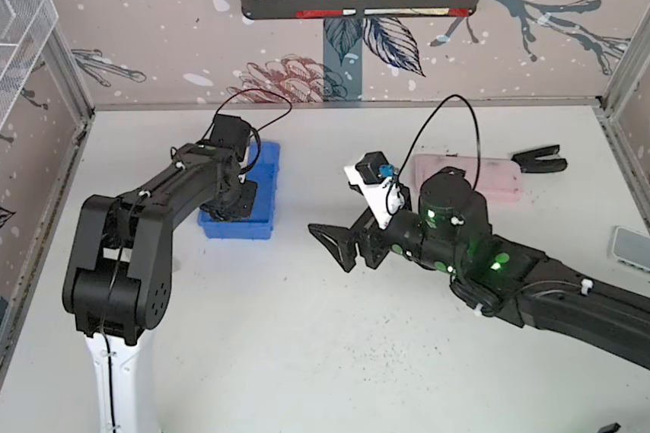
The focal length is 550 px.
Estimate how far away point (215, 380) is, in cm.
86.1
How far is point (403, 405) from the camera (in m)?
0.836
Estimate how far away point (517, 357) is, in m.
0.882
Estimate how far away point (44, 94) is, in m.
1.130
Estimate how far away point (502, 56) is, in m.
1.196
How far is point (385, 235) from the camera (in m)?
0.688
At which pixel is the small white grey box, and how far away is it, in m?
(637, 249), 0.982 m
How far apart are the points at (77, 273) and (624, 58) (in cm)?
114.5
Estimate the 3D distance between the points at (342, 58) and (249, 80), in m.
0.212
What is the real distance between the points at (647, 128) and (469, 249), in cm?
76.3
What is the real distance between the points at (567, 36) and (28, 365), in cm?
117.1
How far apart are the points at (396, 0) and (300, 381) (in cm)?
62.8
